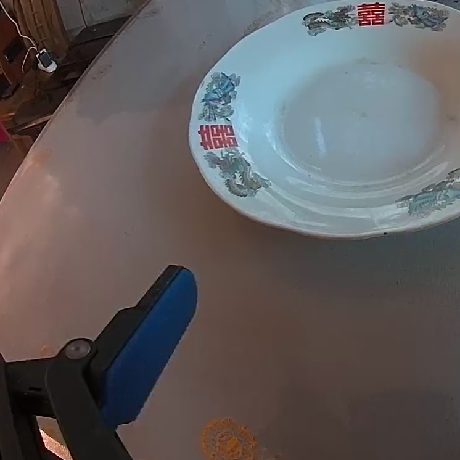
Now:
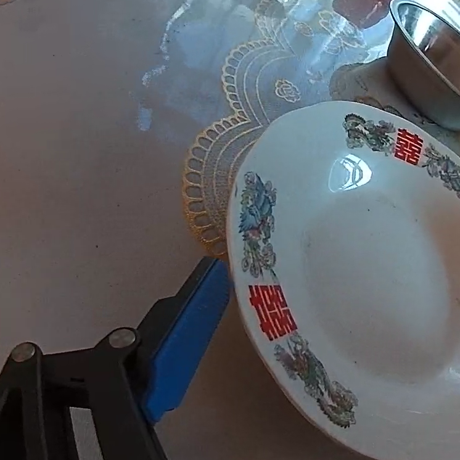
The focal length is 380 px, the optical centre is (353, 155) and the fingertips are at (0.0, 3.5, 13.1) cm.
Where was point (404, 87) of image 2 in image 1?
out of view
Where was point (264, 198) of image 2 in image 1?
[228, 83]
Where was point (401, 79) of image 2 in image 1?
out of view
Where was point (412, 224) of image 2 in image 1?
[393, 70]
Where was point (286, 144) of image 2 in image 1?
[248, 51]
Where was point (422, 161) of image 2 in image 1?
[388, 18]
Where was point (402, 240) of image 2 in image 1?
[380, 84]
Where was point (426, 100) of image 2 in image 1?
out of view
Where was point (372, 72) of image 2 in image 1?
out of view
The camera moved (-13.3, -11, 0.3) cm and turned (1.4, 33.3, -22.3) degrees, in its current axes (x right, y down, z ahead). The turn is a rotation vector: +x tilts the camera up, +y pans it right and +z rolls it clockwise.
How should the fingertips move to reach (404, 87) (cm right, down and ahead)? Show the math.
Same point in image 1: out of view, so can't triangulate
Depth: about 34.4 cm
Right of the camera: about 4.8 cm
Down from the camera: about -6.2 cm
Offset = (right, down, depth) - fingertips = (4.8, -6.2, 34.4) - (0.0, 3.5, 13.1) = (4.8, -9.7, 21.3) cm
Between the fingers? no
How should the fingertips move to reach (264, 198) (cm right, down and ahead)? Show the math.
Same point in image 1: (228, 83)
Lens distortion: small
Corrected for the turn = (228, 83) rotated by (-1.4, -33.3, 22.3) degrees = (-47, -56)
Disparity in x = -47 - 264 = -311 px
Pixels from centre = -47 - 353 = -400 px
Depth = (focal length * move right - pixels from centre * move ahead) / disparity = (380 * (-13.3) - (-400) * 0.3) / (-311) = (-5054 - (-120)) / (-311) = -4934 / (-311) = 15.9 cm
Right of the camera = (x - centre x) * depth / focal length = (264 - 353) * 15.9 / 380 = -3.7 cm
Down from the camera = (y - centre y) * depth / focal length = (198 - 155) * 15.9 / 380 = 1.8 cm
Offset = (right, down, depth) - fingertips = (-3.7, 1.8, 15.9) - (0.0, 3.5, 13.1) = (-3.7, -1.7, 2.8) cm
Between the fingers? no
